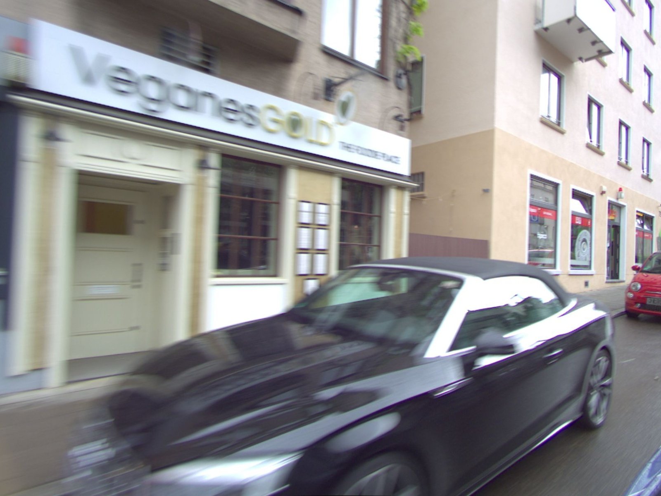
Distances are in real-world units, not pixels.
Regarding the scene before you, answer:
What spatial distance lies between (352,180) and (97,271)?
3799 millimetres

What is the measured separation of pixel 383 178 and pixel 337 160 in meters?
0.95

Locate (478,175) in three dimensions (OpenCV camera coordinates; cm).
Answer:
(350, -165, 955)

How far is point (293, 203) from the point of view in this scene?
581cm

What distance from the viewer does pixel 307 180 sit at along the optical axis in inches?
233

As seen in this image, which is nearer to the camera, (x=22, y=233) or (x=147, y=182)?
(x=22, y=233)

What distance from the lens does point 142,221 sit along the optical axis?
215 inches

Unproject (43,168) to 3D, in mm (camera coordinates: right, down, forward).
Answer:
(-2748, -740, 4034)

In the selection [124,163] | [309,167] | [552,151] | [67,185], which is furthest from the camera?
[552,151]

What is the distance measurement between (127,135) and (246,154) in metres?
1.39

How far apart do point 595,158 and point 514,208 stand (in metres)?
5.74

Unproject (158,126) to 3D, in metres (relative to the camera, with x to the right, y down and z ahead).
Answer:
(-1.88, -1.28, 4.55)

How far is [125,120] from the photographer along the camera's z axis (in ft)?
14.3

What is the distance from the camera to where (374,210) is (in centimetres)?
740

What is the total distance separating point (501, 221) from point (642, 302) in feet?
10.6

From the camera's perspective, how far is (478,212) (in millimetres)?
9531

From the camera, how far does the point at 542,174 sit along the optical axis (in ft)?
35.0

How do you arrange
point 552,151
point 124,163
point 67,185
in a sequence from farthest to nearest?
point 552,151, point 124,163, point 67,185

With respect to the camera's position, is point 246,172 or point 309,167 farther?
point 246,172

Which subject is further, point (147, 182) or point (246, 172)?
point (246, 172)

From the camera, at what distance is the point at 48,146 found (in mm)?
4016

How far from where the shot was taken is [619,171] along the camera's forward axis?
1454 cm

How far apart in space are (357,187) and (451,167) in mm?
3412
